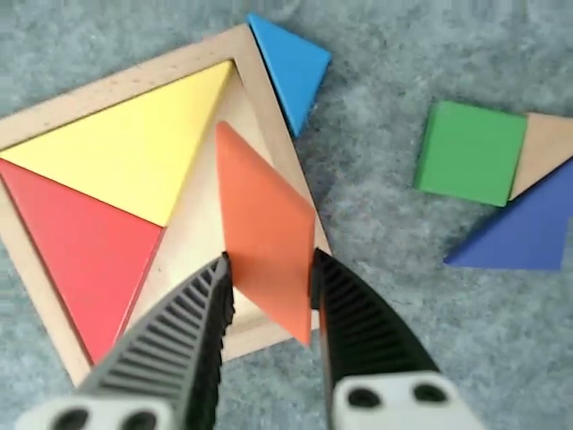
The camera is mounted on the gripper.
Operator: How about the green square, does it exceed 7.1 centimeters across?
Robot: No
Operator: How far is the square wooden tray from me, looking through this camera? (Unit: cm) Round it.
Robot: Approximately 15 centimeters
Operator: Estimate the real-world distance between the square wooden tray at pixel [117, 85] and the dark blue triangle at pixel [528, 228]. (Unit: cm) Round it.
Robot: Approximately 17 centimeters
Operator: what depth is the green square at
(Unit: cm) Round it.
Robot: Approximately 15 centimeters
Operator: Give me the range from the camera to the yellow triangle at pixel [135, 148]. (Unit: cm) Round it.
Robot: Approximately 16 centimeters
